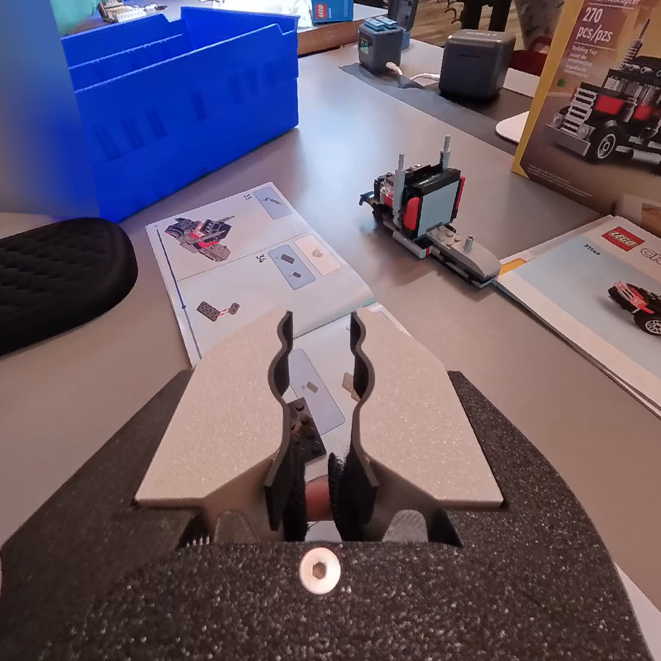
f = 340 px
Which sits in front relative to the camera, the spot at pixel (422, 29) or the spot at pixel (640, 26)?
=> The spot at pixel (640, 26)
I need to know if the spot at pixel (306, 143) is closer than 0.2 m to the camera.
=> No
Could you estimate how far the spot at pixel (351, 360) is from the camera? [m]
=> 0.205 m
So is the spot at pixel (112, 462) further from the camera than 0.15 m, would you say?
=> No
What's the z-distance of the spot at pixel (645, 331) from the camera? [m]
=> 0.202 m
